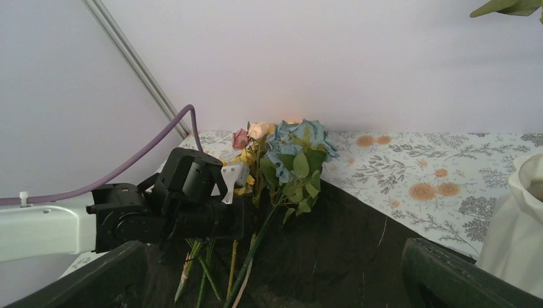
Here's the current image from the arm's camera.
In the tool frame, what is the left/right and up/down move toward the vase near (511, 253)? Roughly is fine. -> Right 7 inches, then down 3 inches.
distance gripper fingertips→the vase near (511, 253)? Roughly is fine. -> 9 inches.
